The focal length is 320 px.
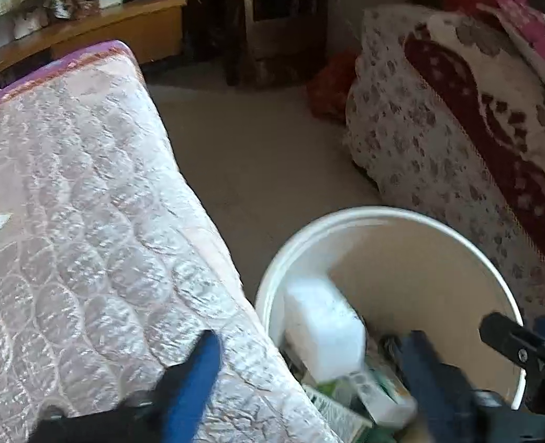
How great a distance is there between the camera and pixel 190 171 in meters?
0.93

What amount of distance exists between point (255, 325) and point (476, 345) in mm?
284

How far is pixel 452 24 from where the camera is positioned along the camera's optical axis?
1.489ft

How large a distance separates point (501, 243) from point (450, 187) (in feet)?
0.51

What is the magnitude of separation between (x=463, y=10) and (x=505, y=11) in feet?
0.71

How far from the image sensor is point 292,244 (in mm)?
290

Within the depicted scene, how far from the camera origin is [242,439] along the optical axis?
11.9 cm

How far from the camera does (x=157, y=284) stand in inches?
6.68

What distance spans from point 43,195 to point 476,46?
65.5 cm

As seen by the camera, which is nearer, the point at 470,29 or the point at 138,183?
the point at 138,183

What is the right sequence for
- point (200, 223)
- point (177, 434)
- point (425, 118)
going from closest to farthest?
point (177, 434) → point (200, 223) → point (425, 118)

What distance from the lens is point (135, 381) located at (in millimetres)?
133

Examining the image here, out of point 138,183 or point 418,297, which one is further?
point 418,297

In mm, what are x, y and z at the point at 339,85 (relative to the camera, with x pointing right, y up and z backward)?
(224, 487, -1048)

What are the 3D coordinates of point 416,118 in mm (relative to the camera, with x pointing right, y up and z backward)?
(296, 225, -603)

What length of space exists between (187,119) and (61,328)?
1070 millimetres

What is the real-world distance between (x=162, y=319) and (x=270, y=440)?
8.1cm

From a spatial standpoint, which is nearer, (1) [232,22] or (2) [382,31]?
(2) [382,31]

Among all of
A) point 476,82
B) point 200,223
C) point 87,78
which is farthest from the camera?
point 476,82

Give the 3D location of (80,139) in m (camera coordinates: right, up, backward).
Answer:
(-0.188, 0.083, -0.266)

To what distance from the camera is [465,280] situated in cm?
31.0

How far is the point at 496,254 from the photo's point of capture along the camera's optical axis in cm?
49.9

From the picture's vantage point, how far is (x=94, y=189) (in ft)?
0.72
